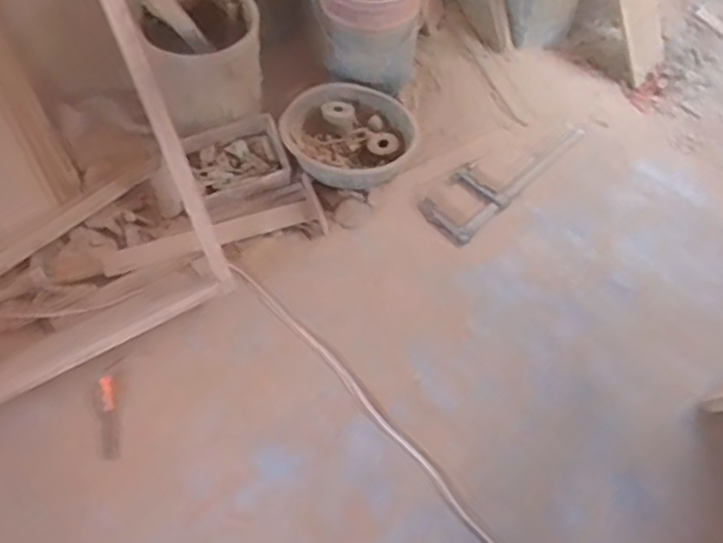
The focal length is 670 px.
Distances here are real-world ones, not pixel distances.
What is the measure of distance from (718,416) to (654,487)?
20.7cm

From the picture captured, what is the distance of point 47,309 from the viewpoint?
161.6 centimetres

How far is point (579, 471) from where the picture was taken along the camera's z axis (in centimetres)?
146.5

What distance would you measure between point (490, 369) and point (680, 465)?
0.452 m

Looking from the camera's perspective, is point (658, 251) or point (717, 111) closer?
point (658, 251)

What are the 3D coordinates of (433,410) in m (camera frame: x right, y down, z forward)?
(0.164, 0.320, 1.535)

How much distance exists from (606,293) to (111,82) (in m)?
1.323

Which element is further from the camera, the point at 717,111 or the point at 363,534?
the point at 717,111

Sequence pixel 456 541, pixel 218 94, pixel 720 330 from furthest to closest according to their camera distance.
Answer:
pixel 218 94
pixel 720 330
pixel 456 541

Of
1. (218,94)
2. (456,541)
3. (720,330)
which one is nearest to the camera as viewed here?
(456,541)

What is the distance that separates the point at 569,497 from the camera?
57.16 inches

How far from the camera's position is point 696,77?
76.80 inches

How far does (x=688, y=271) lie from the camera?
5.525ft

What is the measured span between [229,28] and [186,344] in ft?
2.597

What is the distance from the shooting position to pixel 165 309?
1.654m

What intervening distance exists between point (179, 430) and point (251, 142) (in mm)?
777

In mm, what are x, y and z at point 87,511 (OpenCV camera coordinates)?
(-541, 472, 1316)

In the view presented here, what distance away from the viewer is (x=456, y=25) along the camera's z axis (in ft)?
6.430

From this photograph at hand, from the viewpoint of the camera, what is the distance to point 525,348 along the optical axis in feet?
5.213

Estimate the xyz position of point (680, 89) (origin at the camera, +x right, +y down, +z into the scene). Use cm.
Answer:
(93.5, -53.3, 196.0)

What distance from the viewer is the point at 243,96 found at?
174.6 centimetres

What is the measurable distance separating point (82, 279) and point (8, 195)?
0.258 meters

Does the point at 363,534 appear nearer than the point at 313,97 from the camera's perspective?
Yes
